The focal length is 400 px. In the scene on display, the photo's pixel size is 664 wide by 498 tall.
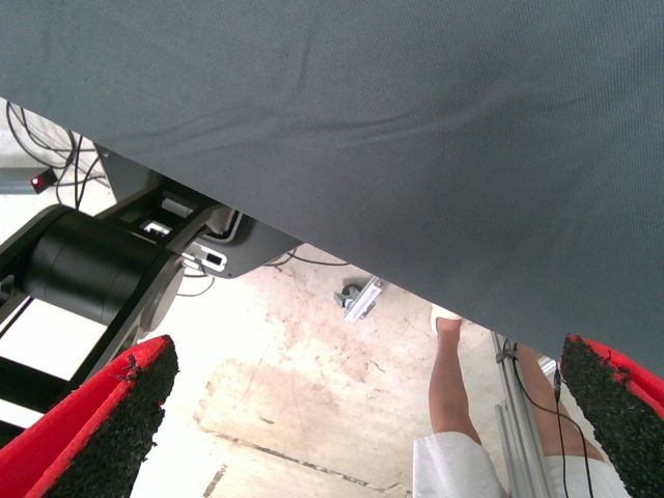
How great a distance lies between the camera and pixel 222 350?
1.75 meters

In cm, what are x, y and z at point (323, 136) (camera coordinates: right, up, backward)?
(-0.6, 6.0, -20.0)

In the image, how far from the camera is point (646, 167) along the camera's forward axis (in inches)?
7.36

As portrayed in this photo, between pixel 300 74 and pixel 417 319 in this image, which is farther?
pixel 417 319

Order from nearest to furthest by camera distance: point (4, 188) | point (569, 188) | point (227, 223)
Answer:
1. point (569, 188)
2. point (227, 223)
3. point (4, 188)

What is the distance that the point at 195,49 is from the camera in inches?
7.20

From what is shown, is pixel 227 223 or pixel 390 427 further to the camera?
pixel 390 427

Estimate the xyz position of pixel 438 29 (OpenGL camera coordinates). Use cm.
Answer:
(4.3, 9.5, -16.6)

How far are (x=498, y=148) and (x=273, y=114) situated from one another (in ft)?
0.36

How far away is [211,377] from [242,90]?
6.222 feet

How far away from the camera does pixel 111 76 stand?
0.639ft

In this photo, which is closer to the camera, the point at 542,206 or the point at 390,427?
the point at 542,206

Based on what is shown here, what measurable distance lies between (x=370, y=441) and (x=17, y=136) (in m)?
1.92

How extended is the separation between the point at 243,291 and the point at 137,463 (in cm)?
147.3

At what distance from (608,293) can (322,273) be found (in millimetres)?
1198

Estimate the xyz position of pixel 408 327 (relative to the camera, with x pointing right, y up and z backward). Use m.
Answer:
(0.279, -0.269, -1.518)

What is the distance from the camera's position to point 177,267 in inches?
21.30

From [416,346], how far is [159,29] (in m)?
1.52

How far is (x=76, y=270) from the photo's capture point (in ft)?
1.50

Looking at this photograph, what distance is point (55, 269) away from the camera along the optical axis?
0.45 meters

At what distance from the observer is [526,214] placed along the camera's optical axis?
8.28 inches

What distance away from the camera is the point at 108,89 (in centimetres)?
19.9

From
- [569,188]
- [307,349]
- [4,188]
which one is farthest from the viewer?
[307,349]
